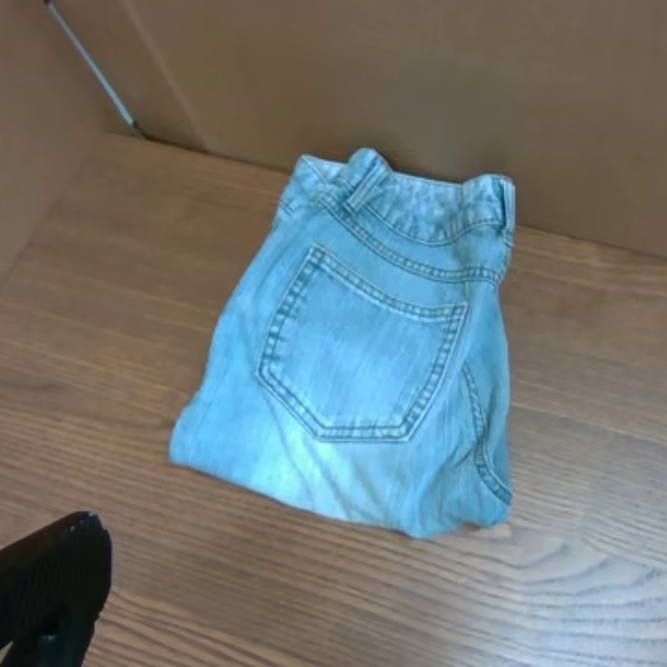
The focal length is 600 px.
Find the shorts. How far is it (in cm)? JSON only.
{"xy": [343, 417], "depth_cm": 40.6}
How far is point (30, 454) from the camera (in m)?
0.456
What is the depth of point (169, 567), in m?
0.416
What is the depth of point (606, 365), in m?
0.474
